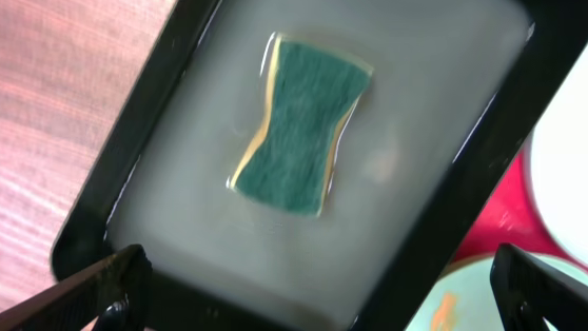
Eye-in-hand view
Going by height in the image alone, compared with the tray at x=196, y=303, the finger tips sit higher.
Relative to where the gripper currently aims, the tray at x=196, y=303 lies 3in to the left and 4in down.
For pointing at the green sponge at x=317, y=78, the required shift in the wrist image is up.
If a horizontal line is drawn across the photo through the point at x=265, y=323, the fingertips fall above it.
